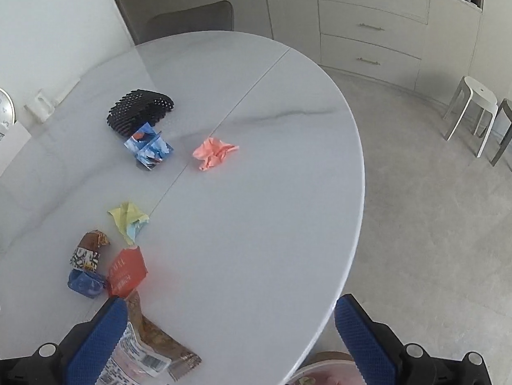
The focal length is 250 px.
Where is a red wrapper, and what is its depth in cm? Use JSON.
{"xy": [127, 270], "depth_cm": 24.3}
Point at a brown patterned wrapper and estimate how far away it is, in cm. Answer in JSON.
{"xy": [89, 254], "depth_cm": 28.2}
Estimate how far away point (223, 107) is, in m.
0.397
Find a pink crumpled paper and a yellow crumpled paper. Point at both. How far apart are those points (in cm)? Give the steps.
Pink crumpled paper: at (215, 152), depth ≈ 32.1 cm
Yellow crumpled paper: at (130, 219), depth ≈ 28.6 cm
Gap in the image plane ≈ 13.3 cm
Depth gap = 32.1 - 28.6 = 3.5 cm
Total distance = √(gap in the image plane² + depth gap²) = √(13.3² + 3.5²) = 13.8 cm
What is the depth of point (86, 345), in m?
0.071
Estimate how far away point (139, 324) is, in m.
0.229
